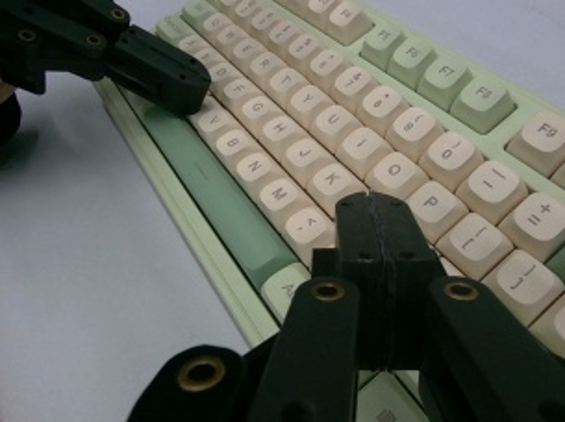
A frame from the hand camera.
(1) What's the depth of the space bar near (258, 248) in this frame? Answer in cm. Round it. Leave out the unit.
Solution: 14
